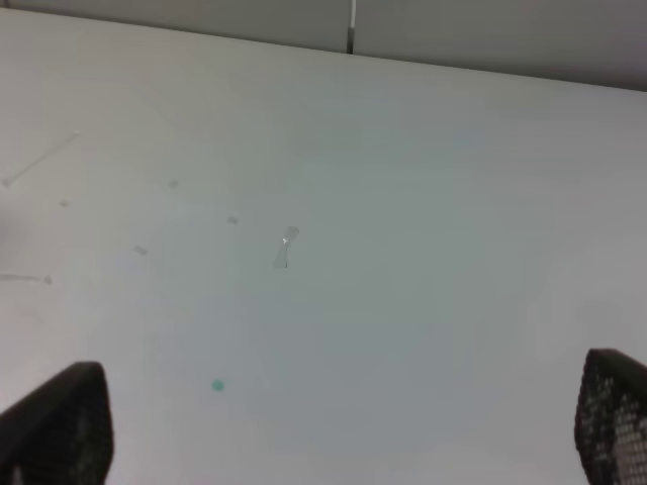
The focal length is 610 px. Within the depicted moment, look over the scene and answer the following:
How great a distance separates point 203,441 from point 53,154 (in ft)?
0.999

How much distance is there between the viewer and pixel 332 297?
455 mm

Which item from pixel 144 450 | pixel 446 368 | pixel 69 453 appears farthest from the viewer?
pixel 446 368

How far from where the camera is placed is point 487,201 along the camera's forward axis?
529mm

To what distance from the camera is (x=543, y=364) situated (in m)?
0.425

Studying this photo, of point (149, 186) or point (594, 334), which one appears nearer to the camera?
point (594, 334)

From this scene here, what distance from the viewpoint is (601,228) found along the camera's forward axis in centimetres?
51.4

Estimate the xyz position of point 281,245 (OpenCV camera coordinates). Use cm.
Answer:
(-3.5, 0.1, 48.7)

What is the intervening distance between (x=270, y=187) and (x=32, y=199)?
0.631ft

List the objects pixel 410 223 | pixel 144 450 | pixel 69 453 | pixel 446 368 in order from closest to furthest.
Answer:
pixel 69 453
pixel 144 450
pixel 446 368
pixel 410 223

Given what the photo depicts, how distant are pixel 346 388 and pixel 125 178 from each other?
0.266m

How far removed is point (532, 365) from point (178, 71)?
44.5 centimetres

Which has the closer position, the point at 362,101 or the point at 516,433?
the point at 516,433

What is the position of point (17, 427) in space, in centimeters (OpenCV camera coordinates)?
(-4.2, 2.5, 8.4)

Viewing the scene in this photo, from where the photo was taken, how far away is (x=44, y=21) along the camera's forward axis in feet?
2.245

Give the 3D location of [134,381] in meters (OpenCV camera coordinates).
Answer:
(-0.124, 0.090, 0.404)

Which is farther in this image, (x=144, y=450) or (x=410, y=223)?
(x=410, y=223)

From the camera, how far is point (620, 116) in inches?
24.34

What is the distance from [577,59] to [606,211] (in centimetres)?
20.2

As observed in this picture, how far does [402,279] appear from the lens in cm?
46.9

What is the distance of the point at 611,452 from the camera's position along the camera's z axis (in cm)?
10.1

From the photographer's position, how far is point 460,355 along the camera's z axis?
427 millimetres

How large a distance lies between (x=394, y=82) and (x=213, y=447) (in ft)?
1.373
